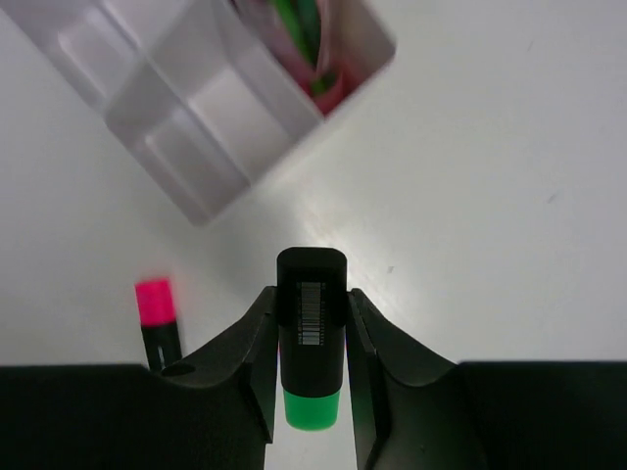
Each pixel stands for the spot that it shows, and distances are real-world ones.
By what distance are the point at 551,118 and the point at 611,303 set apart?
181mm

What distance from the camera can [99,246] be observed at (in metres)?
0.303

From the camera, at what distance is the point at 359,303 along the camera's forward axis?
12.6 centimetres

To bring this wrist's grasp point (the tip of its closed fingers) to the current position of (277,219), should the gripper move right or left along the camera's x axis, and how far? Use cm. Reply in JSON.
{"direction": "left", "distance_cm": 3.2}

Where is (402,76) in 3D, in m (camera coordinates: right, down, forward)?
(0.068, -0.135, 0.319)

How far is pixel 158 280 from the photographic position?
307mm

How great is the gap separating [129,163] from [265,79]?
0.135m

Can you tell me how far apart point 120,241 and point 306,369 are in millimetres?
223

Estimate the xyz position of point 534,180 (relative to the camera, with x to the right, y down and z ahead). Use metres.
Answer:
(0.189, -0.052, 0.338)

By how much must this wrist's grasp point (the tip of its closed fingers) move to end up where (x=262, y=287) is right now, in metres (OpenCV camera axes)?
(-0.046, 0.018, 0.171)

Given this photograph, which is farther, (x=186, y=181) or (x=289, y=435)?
(x=289, y=435)

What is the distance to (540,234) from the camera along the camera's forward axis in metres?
0.343

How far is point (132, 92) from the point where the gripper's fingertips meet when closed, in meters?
0.178

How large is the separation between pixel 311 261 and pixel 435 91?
0.834 feet

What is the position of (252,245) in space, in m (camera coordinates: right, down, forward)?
(-0.056, 0.005, 0.316)

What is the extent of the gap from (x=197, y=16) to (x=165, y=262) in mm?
182

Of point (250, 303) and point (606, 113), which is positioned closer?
point (250, 303)

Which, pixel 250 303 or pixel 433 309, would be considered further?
pixel 433 309

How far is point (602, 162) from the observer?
0.344 meters

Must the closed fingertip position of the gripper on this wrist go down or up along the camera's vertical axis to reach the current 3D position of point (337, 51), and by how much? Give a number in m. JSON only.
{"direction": "up", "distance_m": 0.130}

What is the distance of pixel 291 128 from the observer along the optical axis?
0.297 m

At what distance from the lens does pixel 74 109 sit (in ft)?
0.963

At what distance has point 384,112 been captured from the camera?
32.0 centimetres

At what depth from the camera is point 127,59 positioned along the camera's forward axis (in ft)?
0.961

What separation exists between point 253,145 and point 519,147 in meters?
0.229
